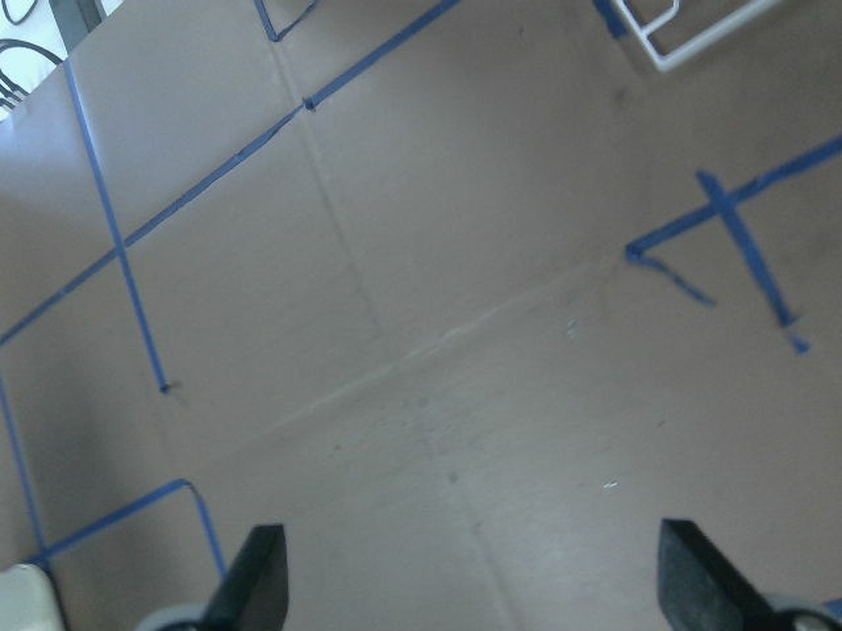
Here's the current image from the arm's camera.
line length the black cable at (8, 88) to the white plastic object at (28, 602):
0.607 metres
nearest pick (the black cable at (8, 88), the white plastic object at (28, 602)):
The white plastic object
